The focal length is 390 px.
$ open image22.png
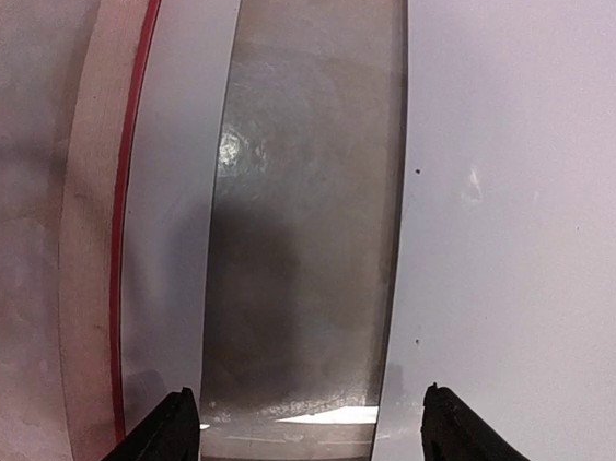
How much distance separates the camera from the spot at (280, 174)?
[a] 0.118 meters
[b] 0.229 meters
a
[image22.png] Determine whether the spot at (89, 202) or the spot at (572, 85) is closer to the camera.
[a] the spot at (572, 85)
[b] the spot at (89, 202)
b
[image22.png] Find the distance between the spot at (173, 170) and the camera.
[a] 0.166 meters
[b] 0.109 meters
b
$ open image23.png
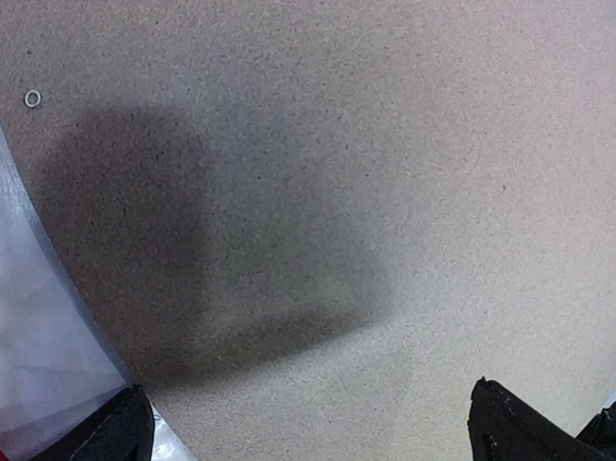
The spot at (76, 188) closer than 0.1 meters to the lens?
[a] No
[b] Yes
b
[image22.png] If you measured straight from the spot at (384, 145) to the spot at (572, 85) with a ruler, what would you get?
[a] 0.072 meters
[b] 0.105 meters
b
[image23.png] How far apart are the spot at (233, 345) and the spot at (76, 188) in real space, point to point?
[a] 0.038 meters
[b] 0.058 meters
b
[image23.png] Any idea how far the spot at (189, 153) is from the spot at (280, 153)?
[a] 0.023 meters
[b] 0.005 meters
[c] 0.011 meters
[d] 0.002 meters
a
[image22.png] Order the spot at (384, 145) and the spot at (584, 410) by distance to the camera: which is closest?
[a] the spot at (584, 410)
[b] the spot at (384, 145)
b
